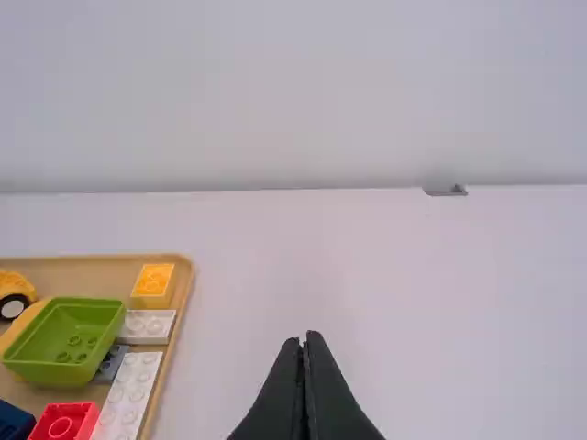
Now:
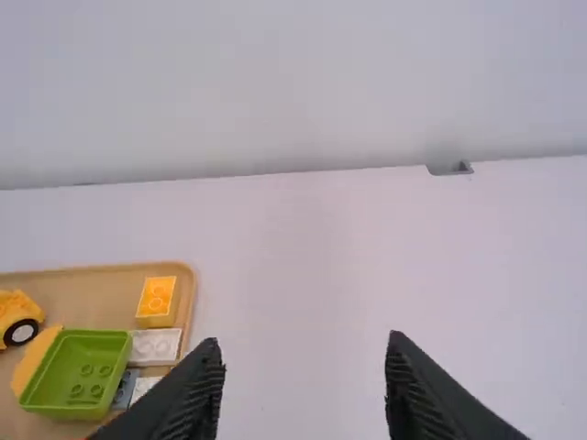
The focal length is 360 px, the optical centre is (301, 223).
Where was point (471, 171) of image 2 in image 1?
[465, 194]
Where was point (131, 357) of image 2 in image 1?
[121, 334]
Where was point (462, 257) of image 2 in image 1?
[458, 262]
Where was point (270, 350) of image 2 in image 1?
[264, 336]
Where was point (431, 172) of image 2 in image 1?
[427, 193]
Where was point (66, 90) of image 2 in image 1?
[88, 99]
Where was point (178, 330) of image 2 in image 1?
[172, 312]
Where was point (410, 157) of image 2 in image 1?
[406, 180]
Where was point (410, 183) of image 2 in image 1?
[406, 201]
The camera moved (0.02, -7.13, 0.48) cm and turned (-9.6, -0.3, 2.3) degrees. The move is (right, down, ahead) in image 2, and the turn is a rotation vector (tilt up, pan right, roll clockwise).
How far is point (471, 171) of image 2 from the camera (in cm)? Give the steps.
Match in image 1: (465, 194)
Lens distortion: small
With the camera's turn undone = (465, 194) rotated by (9.6, 0.3, -2.3) degrees = (470, 125)
Parallax in y = 125 - 171 = -46 px
Pixels from centre = 125 - 223 = -98 px
Depth = (focal length * move down - pixels from centre * move ahead) / parallax = (360 * (-7.13) - (-98) * 0.48) / (-46) = (-2566.8 - (-47.04)) / (-46) = -2519.76 / (-46) = 54.8 cm
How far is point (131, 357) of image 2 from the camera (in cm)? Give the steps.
Match in image 1: (121, 334)
Lens distortion: small
With the camera's turn undone = (121, 334) rotated by (9.6, 0.3, -2.3) degrees = (133, 277)
Parallax in y = 277 - 357 = -80 px
Pixels from centre = 277 - 223 = 54 px
Depth = (focal length * move down - pixels from centre * move ahead) / parallax = (360 * (-7.13) - 54 * 0.48) / (-80) = (-2566.8 - 25.92) / (-80) = -2592.72 / (-80) = 32.4 cm
